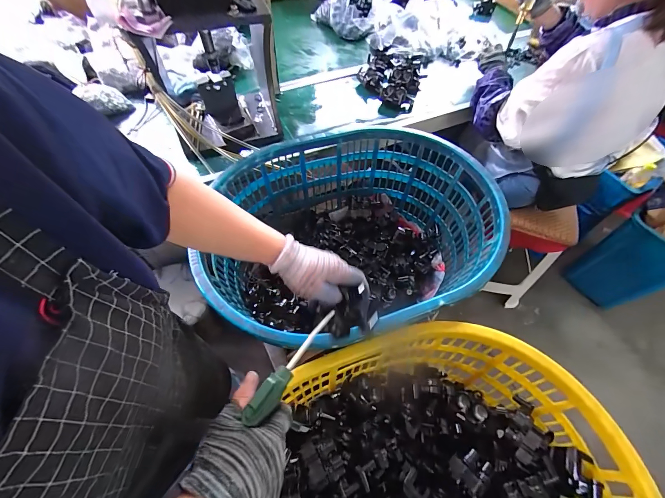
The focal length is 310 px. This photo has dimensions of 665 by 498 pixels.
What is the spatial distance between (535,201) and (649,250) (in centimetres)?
64.3

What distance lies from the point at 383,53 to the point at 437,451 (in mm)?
1153

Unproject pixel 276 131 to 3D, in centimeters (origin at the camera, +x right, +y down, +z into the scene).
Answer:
(-15.3, -32.3, 84.0)

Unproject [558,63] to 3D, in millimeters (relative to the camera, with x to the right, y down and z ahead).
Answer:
(533, -438, 721)

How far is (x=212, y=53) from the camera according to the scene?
68.2cm

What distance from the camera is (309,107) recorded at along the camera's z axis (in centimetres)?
93.9

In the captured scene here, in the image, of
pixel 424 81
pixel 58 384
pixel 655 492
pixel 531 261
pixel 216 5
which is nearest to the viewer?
pixel 58 384

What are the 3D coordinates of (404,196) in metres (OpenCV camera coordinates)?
(0.212, -0.153, 0.899)

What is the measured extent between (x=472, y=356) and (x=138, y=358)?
0.546 m

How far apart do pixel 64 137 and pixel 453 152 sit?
0.734m

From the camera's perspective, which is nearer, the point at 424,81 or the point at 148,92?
the point at 148,92

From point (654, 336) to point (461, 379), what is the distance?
1.519 meters

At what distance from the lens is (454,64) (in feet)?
3.696

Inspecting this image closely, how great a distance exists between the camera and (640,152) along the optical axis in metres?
1.190

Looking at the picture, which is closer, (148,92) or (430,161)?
(430,161)

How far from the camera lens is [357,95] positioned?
1.006 metres

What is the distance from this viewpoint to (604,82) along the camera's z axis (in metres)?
0.699

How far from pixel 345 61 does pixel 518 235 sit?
87.6cm

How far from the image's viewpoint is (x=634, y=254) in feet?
4.089

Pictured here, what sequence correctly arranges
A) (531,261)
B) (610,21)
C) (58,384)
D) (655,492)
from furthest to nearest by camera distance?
(531,261) → (610,21) → (655,492) → (58,384)

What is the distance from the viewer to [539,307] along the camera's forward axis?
1.489 m

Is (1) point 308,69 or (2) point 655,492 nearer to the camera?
(2) point 655,492

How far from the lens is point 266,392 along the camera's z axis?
30.9 centimetres
